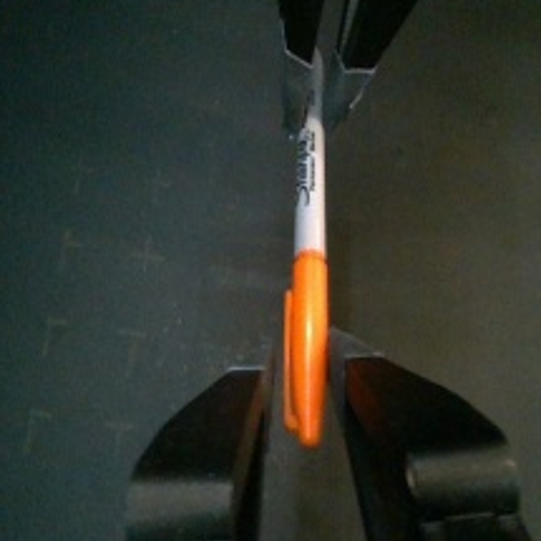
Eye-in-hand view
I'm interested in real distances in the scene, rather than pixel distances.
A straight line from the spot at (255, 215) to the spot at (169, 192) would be 0.057 m long.
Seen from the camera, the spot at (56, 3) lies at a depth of 0.291 m.
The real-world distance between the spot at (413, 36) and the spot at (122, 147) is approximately 0.225 m.
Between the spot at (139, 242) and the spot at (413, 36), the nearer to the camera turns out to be the spot at (139, 242).
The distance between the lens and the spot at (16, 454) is 0.221 m.
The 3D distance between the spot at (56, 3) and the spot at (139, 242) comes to 0.152 m.
